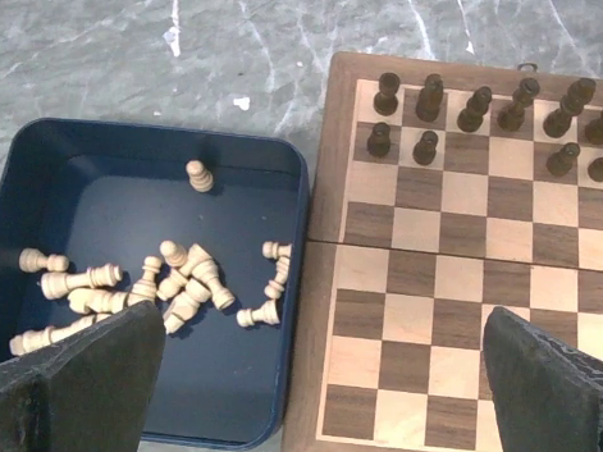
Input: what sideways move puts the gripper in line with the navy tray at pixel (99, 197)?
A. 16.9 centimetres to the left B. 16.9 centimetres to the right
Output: A. 16.9 centimetres to the left
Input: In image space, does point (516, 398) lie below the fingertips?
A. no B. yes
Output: B. yes
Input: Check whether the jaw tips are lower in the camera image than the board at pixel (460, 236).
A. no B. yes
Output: B. yes
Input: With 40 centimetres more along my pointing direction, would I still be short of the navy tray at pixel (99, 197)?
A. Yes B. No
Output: B. No
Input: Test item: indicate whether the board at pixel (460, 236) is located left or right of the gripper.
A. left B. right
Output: B. right
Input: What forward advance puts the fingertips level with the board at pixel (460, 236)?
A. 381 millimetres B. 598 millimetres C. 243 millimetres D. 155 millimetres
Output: D. 155 millimetres
